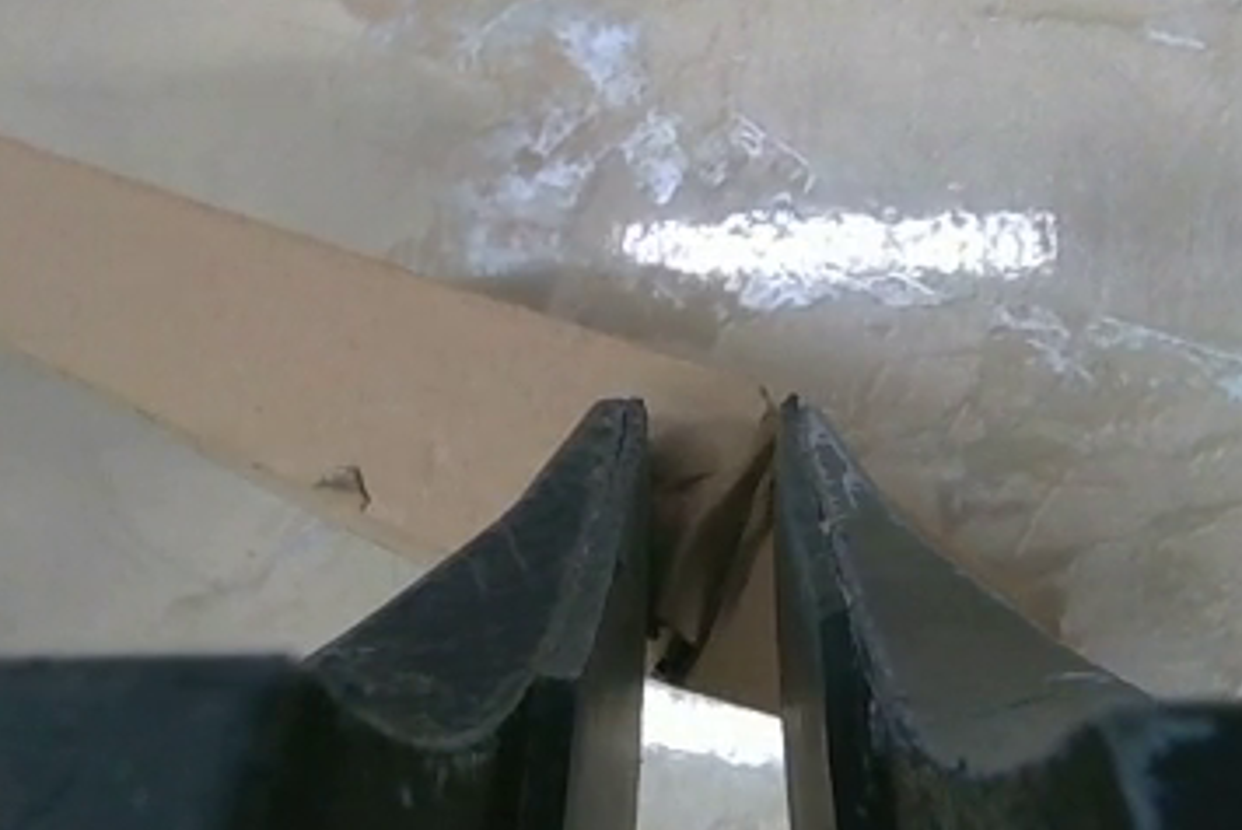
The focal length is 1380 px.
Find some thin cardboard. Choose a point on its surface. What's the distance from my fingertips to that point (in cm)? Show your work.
Where the fingertips would meet: at (711, 435), depth ≈ 14.9 cm
Thin cardboard: at (390, 397), depth ≈ 17.0 cm
Forward = object depth - fingertip depth = 17.0 - 14.9 = 2.1 cm
Right of the fingertips ≈ -4.0 cm
Down from the fingertips ≈ -0.2 cm
Total distance = √(forward² + right² + down²) = √(2.1² + (-4.0)² + (-0.2)²) = 4.5 cm
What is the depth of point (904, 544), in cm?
10.1
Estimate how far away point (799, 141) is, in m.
0.294
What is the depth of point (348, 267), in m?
0.184
